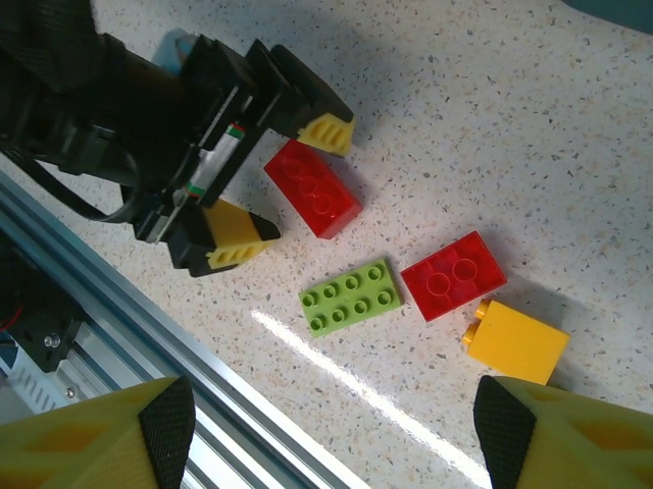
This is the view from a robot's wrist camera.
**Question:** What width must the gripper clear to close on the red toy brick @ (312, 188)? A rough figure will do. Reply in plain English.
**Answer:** 3 cm wide.

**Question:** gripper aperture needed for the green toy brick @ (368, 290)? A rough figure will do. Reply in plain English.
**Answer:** 3 cm, roughly.

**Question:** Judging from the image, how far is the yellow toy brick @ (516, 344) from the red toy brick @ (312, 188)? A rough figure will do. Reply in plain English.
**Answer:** It's about 15 cm.

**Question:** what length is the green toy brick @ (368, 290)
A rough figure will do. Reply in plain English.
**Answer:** I'd say 6 cm.

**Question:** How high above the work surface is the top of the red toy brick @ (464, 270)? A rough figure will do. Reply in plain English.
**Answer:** It reaches 2 cm.

